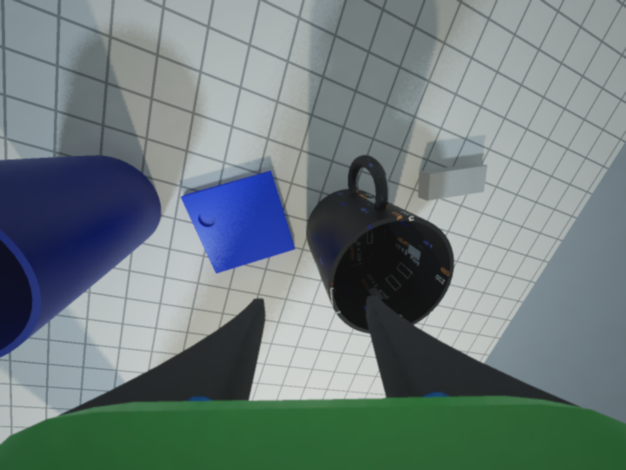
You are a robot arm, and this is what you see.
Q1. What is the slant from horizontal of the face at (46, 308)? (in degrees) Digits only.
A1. 90

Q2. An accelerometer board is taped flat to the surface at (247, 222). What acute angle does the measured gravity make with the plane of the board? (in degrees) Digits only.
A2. 90

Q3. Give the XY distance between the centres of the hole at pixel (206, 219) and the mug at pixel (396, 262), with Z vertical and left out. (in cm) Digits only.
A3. 15.1

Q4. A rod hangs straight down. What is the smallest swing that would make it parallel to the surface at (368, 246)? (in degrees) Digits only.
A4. 90

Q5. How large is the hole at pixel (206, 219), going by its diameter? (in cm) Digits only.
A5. 1.6

